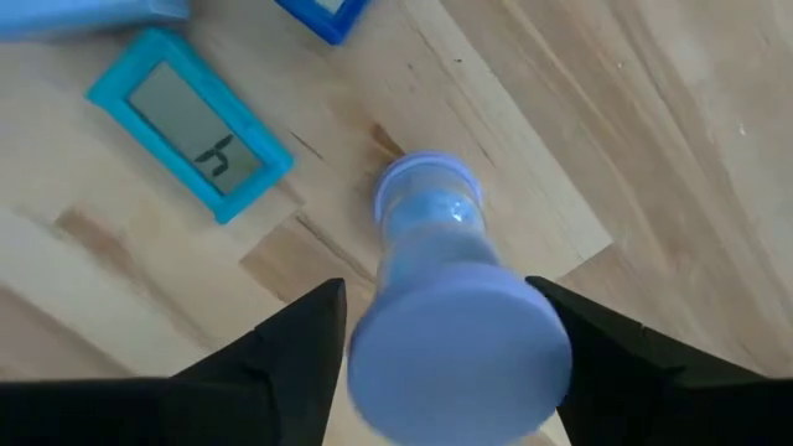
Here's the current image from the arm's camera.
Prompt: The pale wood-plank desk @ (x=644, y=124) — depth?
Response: about 15.8 cm

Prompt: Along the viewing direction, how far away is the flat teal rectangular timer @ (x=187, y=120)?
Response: about 14.2 cm

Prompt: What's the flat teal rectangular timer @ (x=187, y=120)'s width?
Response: about 3.7 cm

